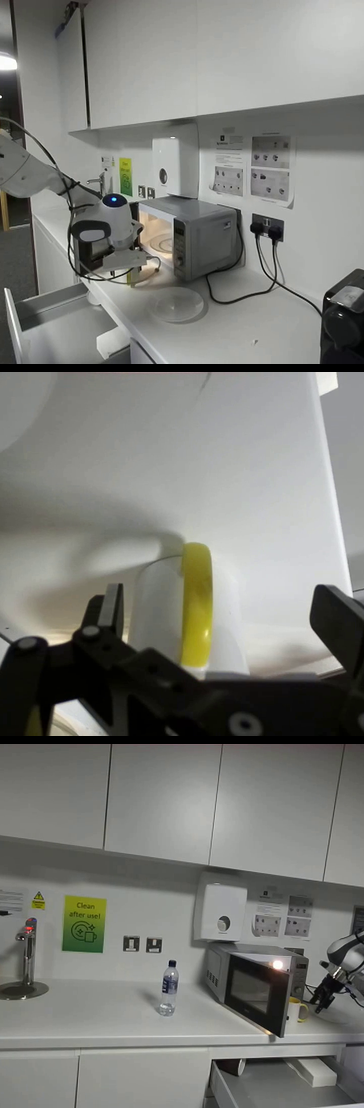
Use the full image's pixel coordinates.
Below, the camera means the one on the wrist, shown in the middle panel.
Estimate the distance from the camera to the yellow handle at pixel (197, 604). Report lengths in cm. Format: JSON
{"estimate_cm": 17.9}
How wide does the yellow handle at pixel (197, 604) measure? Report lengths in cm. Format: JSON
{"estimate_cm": 1.5}
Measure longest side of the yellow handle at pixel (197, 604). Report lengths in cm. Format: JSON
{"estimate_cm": 7.2}
